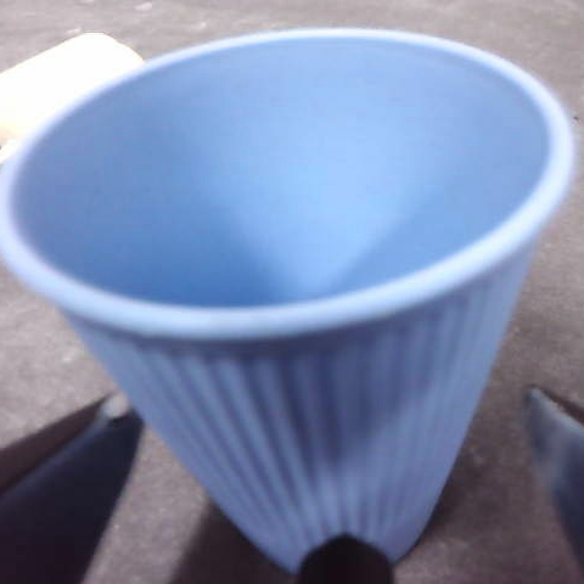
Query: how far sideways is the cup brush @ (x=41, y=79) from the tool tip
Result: Looks like 0.140 metres left.
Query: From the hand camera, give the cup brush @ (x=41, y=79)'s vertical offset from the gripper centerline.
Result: I'd say 0.071 metres up.
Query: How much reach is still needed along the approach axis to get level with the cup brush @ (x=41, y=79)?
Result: Around 0.166 metres to go.
